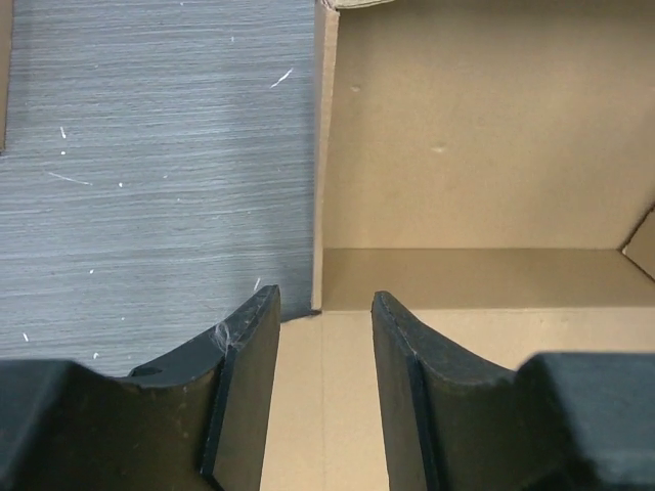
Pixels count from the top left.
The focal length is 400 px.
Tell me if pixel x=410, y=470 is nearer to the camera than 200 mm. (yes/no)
yes
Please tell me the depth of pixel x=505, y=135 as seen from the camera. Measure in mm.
261 mm
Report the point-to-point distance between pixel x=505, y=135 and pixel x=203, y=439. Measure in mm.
261 mm
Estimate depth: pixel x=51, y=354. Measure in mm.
305 mm
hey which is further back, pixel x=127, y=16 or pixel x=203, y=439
pixel x=127, y=16
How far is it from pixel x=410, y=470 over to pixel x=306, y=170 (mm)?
272 mm
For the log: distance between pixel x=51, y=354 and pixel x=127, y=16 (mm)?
286 mm
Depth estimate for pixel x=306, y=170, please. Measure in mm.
328 mm
